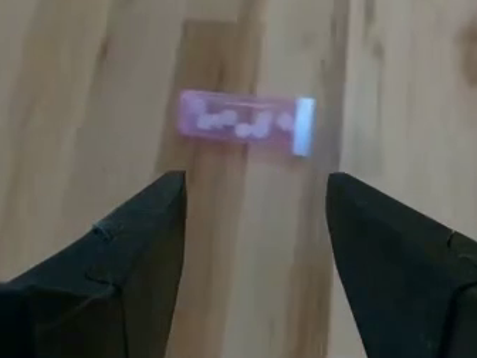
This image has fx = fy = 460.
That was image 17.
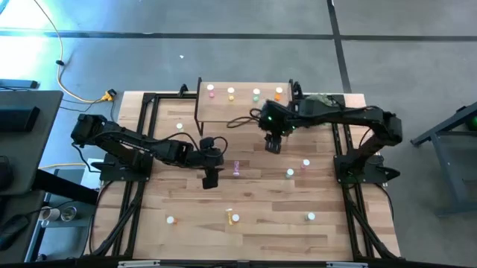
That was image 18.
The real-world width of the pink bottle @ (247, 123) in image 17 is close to 24 millimetres.
